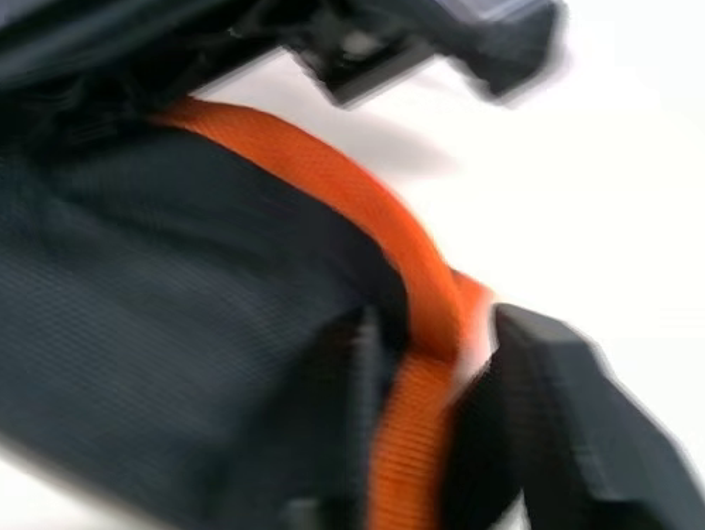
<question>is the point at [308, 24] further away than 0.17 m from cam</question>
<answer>No.</answer>
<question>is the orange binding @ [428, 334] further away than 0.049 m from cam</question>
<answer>Yes.</answer>
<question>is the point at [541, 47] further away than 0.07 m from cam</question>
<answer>Yes.</answer>
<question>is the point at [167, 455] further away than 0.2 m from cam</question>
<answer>No.</answer>
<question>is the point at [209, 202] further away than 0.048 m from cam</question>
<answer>Yes.</answer>
